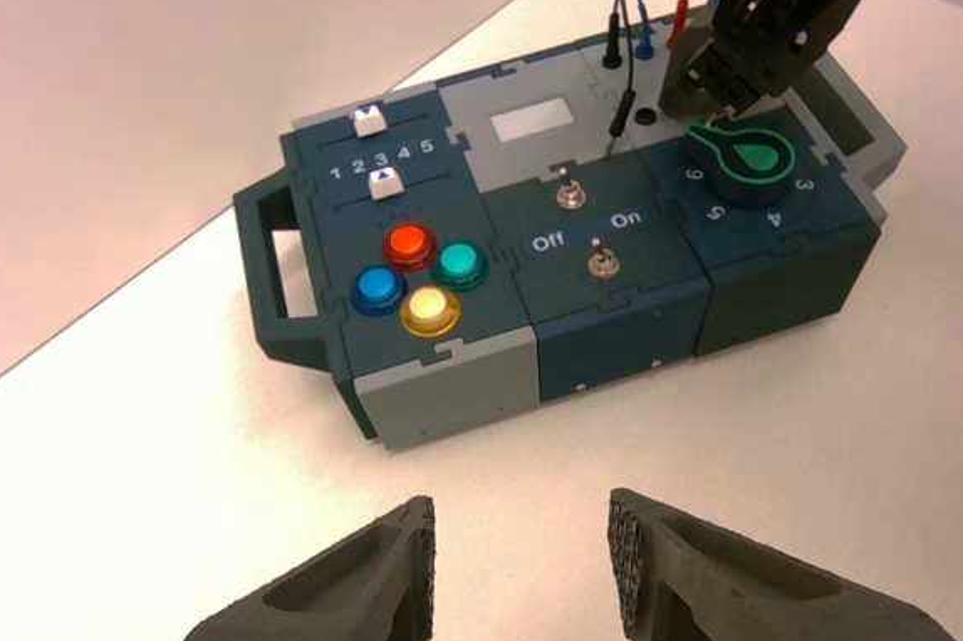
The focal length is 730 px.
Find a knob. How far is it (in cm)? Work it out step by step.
Location: (745, 158)
Edge pixels: (699, 164), (792, 170)
Size in pixels = sqrt((792 - 699)**2 + (170 - 164)**2) = 93 px
Actual size ~ 5.0 cm
Distance from the camera = focal length * actual size / size in pixels = 730 * 5.0 / 93 = 39.2 cm
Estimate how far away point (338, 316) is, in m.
0.40
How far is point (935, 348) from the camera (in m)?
0.45
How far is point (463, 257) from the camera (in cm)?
40.1
